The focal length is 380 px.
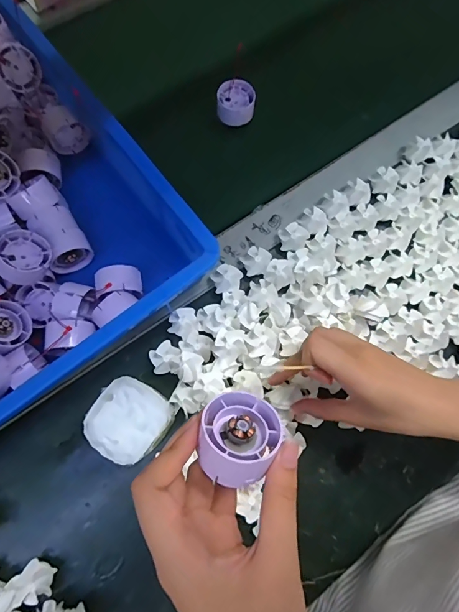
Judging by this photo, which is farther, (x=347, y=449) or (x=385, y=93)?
(x=385, y=93)

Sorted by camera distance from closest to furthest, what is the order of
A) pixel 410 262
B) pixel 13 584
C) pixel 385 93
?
1. pixel 13 584
2. pixel 410 262
3. pixel 385 93

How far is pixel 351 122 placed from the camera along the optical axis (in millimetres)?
1227

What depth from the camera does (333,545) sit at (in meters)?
0.36

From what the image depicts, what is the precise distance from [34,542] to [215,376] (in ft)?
0.76

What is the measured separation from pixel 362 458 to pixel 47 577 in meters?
0.31

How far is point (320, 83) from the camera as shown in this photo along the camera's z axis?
1.15 meters

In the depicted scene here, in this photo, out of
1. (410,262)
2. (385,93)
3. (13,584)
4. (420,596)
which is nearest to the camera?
(420,596)

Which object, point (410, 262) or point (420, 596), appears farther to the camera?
point (410, 262)

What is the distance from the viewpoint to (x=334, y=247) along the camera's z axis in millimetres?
423

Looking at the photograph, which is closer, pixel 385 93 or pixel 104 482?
pixel 104 482

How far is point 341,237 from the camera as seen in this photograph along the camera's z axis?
1.404 feet

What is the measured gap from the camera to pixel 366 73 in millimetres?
1043

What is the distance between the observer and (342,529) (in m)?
0.37

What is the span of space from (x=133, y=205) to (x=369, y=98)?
974 mm

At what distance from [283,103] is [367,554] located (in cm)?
128.7

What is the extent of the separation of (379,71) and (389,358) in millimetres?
1006

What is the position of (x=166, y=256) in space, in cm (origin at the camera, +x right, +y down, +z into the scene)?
(-7.2, -5.7, 43.4)

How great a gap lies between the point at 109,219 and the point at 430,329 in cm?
39.3

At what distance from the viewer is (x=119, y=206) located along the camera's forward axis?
459 millimetres

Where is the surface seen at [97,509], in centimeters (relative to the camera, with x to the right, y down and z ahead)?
(-12.8, 19.8, 36.4)

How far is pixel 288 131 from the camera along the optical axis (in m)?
1.35

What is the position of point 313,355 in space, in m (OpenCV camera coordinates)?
(0.067, 0.039, 0.298)
